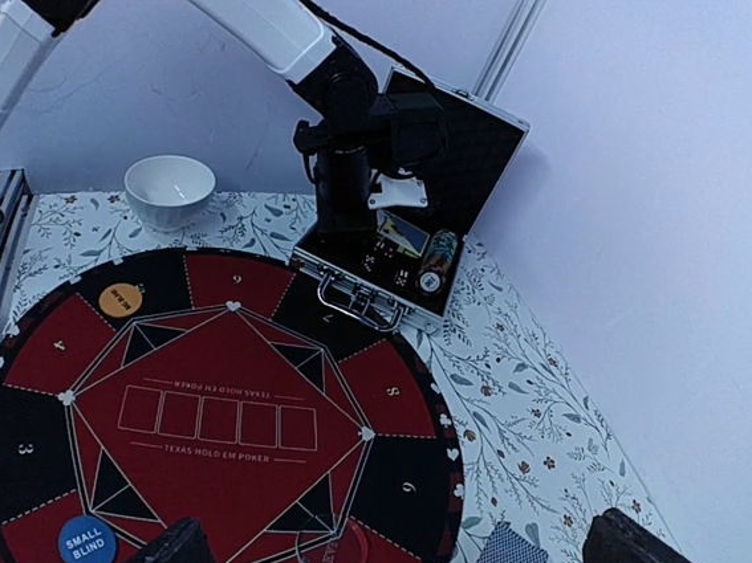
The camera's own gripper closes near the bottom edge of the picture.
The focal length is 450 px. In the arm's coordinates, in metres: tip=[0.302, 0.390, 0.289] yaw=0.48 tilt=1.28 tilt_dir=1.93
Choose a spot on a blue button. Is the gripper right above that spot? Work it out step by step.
Blue button: at (86, 541)
Where the gripper would land: below the image
Offset right in the image ~ -0.152 m
Offset up in the image ~ 0.041 m
Image right, in the arm's axes = (cos(yaw), sin(yaw)) = (cos(0.48), sin(0.48)) = (0.887, 0.462)
Image up, in the arm's axes = (-sin(yaw), cos(yaw)) = (-0.462, 0.887)
Move = offset right * image right + offset up * image up = -0.152 * (0.887, 0.462) + 0.041 * (-0.462, 0.887) = (-0.154, -0.034) m
New position = tip + move = (0.302, 0.390) + (-0.154, -0.034) = (0.148, 0.356) m
Length of the move = sqrt((-0.154)**2 + (-0.034)**2) = 0.158 m
Lined up (within 0.02 m)? 0.158 >= 0.02, so no
